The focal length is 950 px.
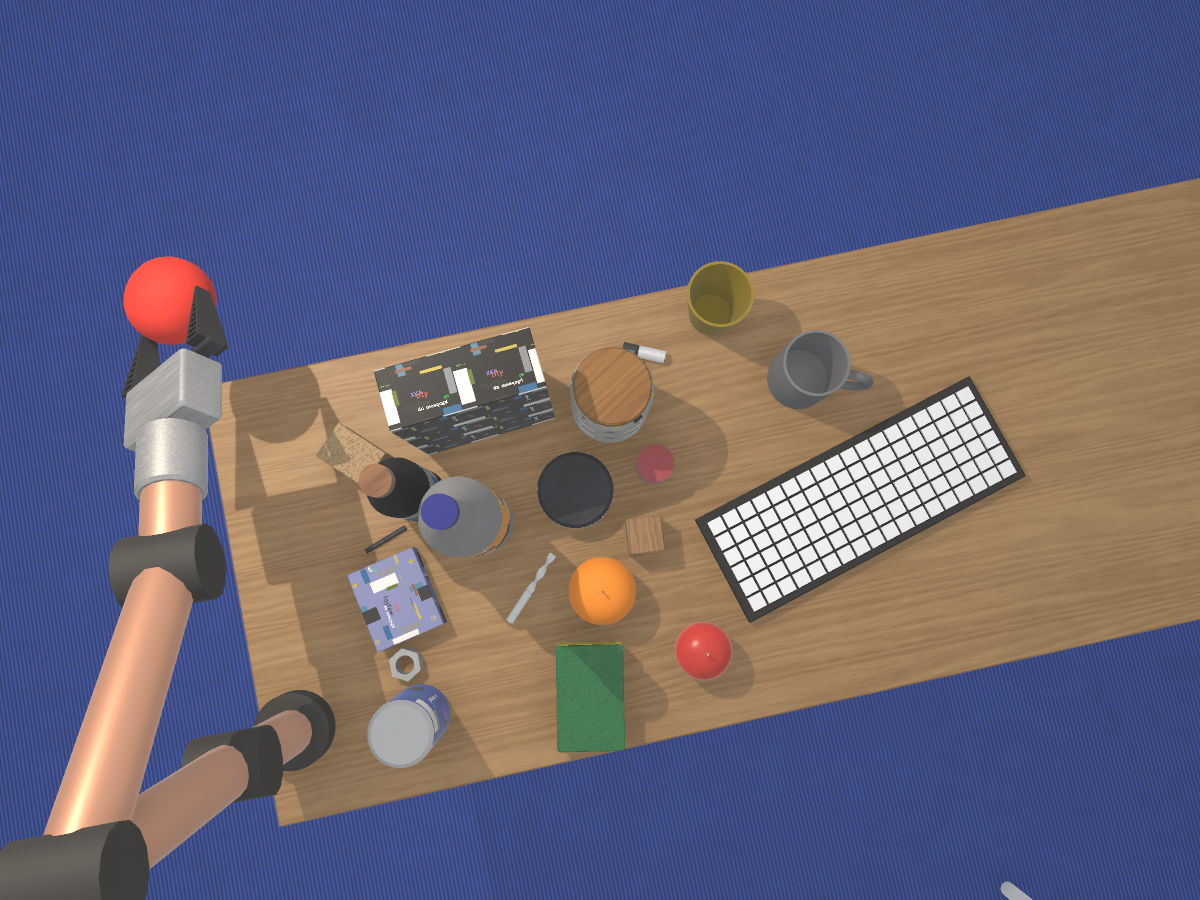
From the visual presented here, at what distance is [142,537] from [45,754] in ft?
4.936

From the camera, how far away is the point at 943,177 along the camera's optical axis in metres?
2.093

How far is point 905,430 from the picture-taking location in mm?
1084

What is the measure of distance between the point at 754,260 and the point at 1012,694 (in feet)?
3.478

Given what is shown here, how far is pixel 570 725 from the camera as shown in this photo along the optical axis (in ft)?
3.358

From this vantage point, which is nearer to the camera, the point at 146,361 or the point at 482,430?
the point at 146,361

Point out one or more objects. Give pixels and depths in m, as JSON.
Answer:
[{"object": "mug", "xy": [812, 370], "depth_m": 1.103}, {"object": "cube", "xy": [644, 535], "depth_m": 1.046}]

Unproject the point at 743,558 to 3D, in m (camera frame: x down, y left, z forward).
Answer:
(0.122, -0.161, 1.070)

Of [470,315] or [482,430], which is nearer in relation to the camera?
[482,430]

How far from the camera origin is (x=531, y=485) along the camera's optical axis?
1.090 m

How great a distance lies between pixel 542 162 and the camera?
2086mm

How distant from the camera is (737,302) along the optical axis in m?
1.078

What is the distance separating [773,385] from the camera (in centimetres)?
107.9

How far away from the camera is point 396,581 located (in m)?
1.049

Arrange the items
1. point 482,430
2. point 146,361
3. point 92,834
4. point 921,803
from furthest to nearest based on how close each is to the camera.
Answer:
point 921,803
point 482,430
point 146,361
point 92,834

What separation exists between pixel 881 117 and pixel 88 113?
1743 mm

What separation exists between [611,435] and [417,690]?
341mm

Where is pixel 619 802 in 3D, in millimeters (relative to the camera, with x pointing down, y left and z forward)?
(720, -40, 1945)
